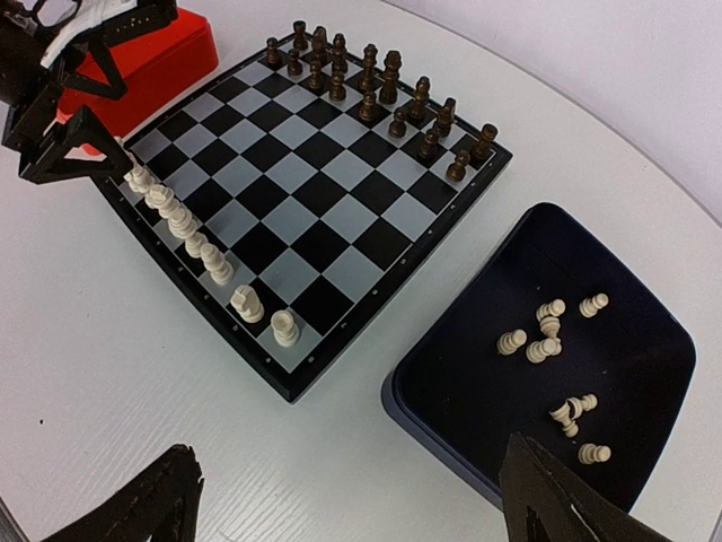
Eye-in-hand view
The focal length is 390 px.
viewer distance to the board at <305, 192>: 0.295 m
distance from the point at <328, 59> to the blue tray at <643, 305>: 0.372 m
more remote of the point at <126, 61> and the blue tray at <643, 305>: The point at <126, 61>
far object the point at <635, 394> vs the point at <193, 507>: The point at <635, 394>
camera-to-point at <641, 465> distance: 0.187 m
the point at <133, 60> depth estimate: 0.303 m
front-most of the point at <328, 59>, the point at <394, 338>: The point at <394, 338>
